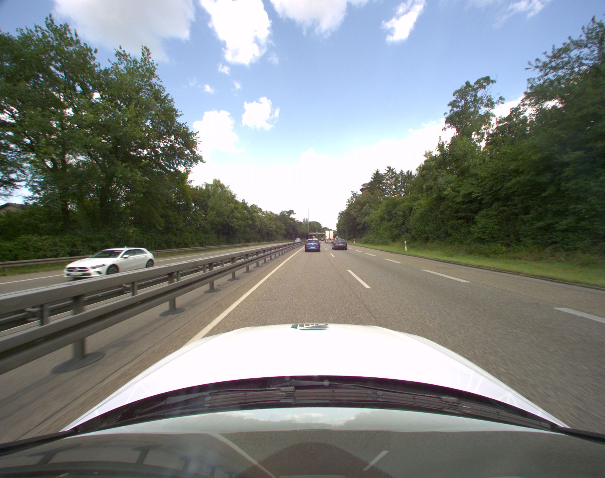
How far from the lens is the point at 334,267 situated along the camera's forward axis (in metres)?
11.5

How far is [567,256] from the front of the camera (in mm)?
10190

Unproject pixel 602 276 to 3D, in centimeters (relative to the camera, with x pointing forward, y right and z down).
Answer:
(724, 947, 124)

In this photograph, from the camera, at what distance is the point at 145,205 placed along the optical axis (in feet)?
105

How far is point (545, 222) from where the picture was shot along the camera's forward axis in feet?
36.4

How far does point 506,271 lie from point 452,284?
451cm

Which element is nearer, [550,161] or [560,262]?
[560,262]

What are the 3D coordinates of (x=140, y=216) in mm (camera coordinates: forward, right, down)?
(30142, -22083, -2753)

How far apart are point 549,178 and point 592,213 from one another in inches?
83.7

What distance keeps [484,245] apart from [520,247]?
216cm

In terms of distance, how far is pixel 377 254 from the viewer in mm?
20939

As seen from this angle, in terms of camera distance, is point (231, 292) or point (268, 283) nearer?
point (231, 292)

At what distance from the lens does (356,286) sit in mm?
7128

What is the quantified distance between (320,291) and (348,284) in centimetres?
133

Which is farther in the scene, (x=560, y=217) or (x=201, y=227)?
(x=201, y=227)

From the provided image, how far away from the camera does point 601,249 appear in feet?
30.3

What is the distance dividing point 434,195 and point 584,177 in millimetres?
8236

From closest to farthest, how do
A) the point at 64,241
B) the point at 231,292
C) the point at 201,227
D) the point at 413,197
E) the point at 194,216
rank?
the point at 231,292
the point at 64,241
the point at 413,197
the point at 194,216
the point at 201,227

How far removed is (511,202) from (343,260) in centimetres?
1037

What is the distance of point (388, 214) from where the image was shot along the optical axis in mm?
36085

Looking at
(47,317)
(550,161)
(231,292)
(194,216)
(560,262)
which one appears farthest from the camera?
(194,216)

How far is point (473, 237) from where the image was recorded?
15918mm

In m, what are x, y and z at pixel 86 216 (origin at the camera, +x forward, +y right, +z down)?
(26.92, -26.20, -2.53)
